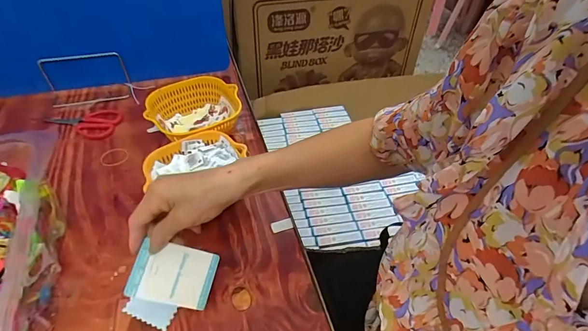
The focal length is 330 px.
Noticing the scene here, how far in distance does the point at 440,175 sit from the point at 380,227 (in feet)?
1.498

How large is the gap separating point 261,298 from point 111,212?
0.869 ft

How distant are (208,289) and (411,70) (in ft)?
2.944

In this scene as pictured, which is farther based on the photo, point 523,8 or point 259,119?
point 259,119

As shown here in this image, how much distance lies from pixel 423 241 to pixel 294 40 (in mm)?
712

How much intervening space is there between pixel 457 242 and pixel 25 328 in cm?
43.3

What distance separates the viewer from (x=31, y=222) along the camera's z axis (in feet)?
1.258

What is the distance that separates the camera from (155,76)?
30.12 inches

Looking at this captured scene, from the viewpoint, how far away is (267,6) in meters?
0.773

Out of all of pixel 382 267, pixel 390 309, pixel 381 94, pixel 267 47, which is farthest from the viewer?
pixel 381 94

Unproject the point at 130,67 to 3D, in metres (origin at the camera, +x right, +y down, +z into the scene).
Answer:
(-0.348, -0.208, 0.714)

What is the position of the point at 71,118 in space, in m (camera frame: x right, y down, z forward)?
(-0.424, -0.089, 0.639)

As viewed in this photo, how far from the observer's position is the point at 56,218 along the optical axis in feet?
1.530

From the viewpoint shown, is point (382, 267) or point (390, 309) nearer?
point (390, 309)

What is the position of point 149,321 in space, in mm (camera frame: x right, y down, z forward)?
(-169, 183, 394)

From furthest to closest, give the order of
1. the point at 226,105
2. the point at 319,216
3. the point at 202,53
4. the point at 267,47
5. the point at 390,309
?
1. the point at 267,47
2. the point at 202,53
3. the point at 319,216
4. the point at 226,105
5. the point at 390,309

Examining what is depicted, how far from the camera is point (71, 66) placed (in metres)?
0.665

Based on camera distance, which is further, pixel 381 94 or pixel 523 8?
pixel 381 94

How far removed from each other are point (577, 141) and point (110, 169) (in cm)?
59.4

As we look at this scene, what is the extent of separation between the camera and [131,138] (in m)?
0.616

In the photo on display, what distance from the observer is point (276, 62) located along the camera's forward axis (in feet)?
2.923

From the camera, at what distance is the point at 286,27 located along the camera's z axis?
826 mm

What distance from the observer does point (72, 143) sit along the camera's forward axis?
58.9 cm
